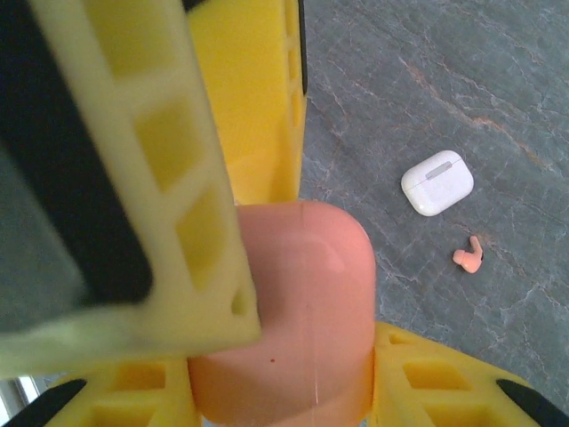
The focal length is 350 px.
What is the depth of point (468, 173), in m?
0.295
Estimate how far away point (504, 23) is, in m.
0.354
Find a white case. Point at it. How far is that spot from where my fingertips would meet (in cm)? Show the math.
Where the fingertips would meet: pixel (289, 341), depth ≈ 9.3 cm
White case: pixel (441, 180), depth ≈ 28.9 cm
Forward = object depth − fingertip depth = 28.9 − 9.3 = 19.6 cm
Right of the fingertips ≈ 12.8 cm
Down from the fingertips ≈ -6.1 cm
Distance = √(forward² + right² + down²) = √(19.6² + 12.8² + (-6.1)²) = 24.2 cm
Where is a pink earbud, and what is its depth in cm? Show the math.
Position in the image: (468, 260)
Edge pixels: (461, 265), (480, 246)
Apparent span = √((480 − 461)² + (265 − 246)²) = 27 px
Physical span ≈ 2.3 cm
Depth = focal length × physical span / apparent span = 350 × 2.3 / 27 = 29.8 cm
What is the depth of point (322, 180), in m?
0.300
